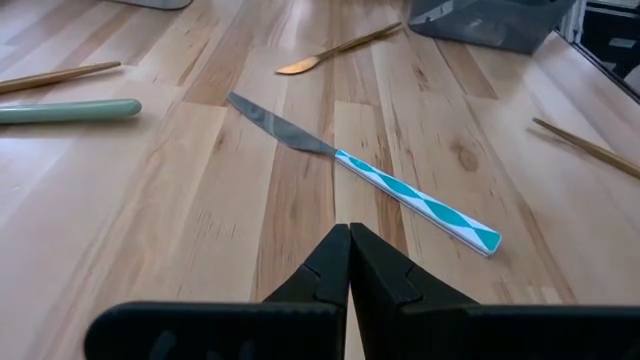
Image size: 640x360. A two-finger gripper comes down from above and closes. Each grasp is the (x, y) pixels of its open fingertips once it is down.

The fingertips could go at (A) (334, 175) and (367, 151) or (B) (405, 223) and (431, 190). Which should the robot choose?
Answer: B

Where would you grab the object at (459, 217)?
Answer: [[395, 213], [416, 185]]

